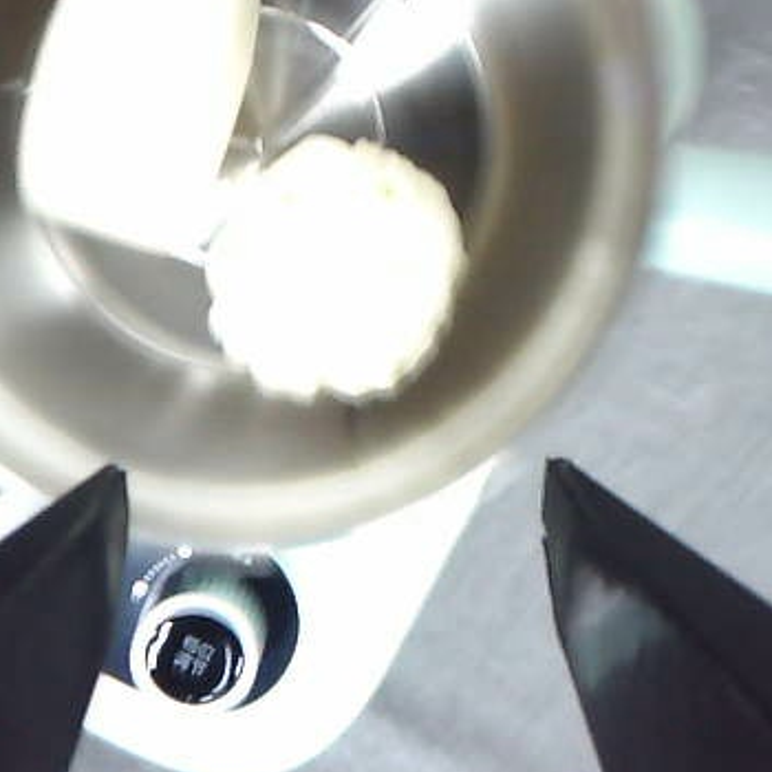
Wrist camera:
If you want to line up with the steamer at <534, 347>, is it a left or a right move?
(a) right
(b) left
(a)
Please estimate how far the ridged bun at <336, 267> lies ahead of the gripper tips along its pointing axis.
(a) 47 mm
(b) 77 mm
(b)
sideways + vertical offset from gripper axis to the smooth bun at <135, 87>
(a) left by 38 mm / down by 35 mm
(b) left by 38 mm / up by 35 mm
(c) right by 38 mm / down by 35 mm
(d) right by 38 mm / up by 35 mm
(b)
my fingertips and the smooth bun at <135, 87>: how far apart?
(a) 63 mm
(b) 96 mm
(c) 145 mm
(b)
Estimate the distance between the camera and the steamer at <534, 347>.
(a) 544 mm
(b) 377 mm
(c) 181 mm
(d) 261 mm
(c)
